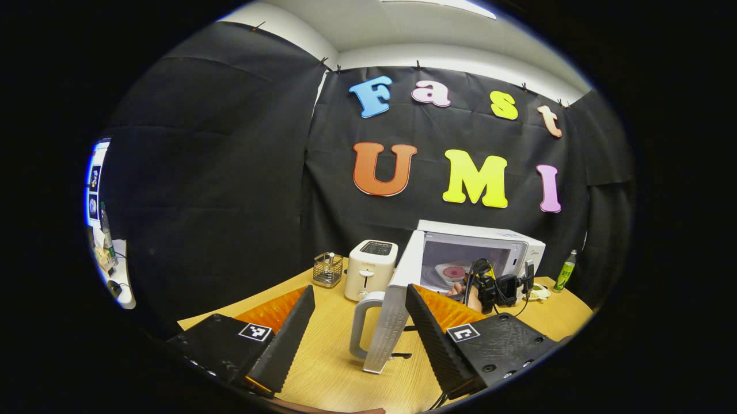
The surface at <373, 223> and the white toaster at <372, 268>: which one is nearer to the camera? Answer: the white toaster at <372, 268>
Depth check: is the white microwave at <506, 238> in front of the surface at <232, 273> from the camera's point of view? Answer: yes
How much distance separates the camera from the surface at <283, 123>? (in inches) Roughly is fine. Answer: 29 inches
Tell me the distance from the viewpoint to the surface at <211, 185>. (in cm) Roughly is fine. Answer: 53 centimeters
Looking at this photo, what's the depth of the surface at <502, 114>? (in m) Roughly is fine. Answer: 0.69 meters
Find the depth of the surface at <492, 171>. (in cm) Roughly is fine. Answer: 72 centimeters
